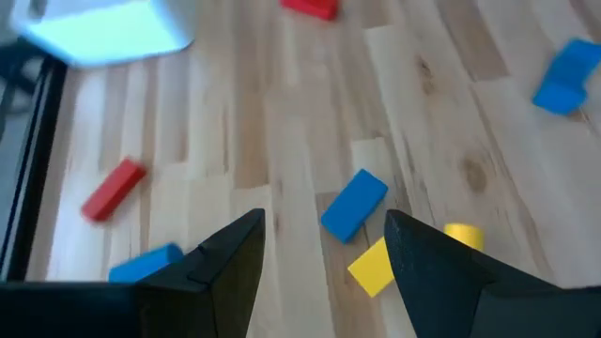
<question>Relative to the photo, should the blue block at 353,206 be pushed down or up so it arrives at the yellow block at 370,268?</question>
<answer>down</answer>
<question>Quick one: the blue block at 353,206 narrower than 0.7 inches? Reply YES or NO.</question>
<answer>NO</answer>
